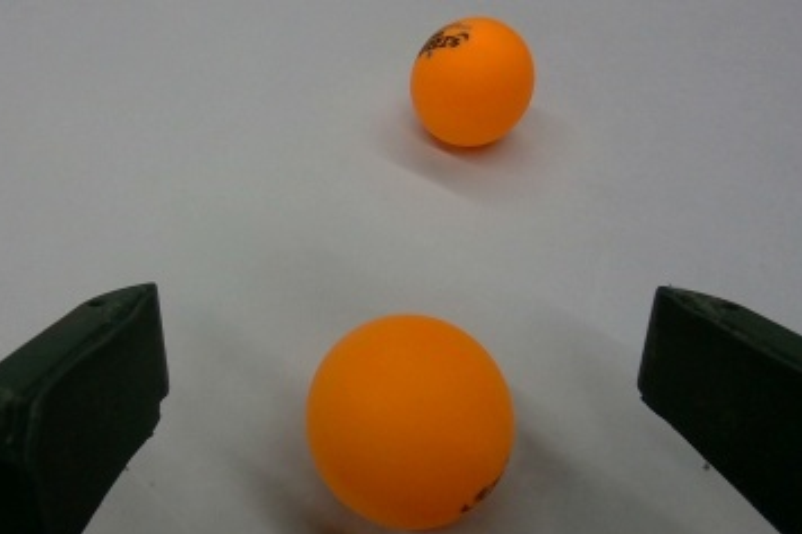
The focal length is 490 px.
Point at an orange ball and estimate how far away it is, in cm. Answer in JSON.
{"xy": [408, 399], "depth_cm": 8.3}
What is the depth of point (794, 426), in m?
0.07
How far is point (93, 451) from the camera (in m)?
0.07
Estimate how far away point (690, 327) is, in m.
0.08
